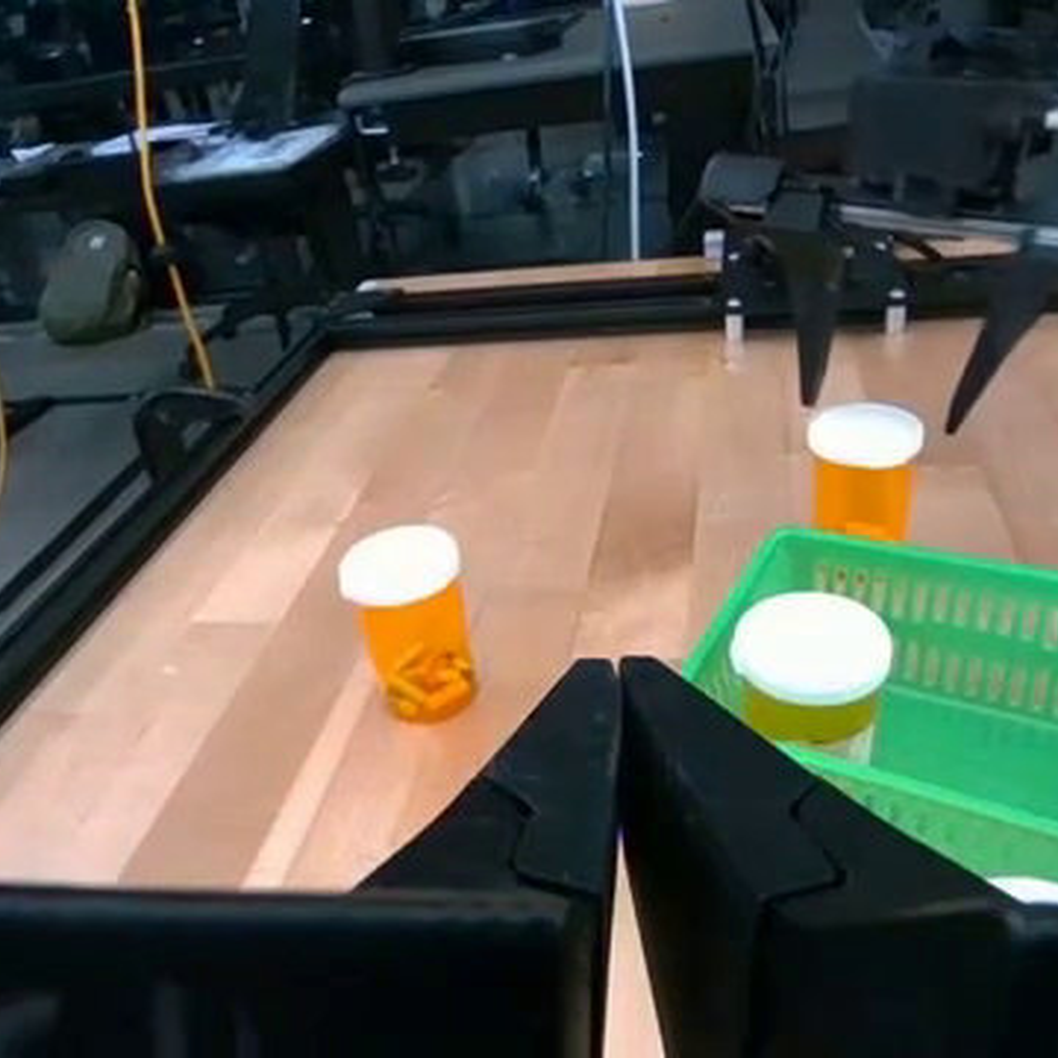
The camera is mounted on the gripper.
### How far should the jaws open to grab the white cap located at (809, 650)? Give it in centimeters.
4.5 cm

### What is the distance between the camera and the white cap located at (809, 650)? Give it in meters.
0.280 m

